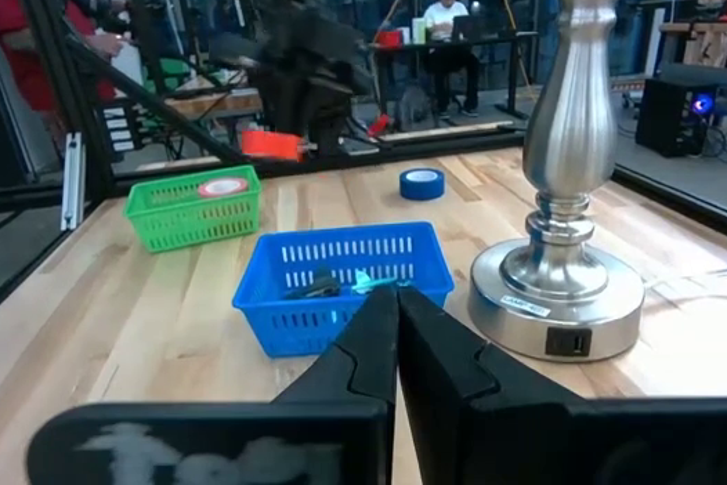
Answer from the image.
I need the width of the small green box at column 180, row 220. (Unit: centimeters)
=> Best guess: 14.2 cm.
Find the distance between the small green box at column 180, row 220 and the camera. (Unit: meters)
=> It's roughly 0.505 m from the lens.
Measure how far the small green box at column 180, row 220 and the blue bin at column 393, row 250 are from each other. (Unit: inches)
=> My estimate is 10.0 in.
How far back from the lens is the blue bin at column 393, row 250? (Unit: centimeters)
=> Maybe 40.7 cm.
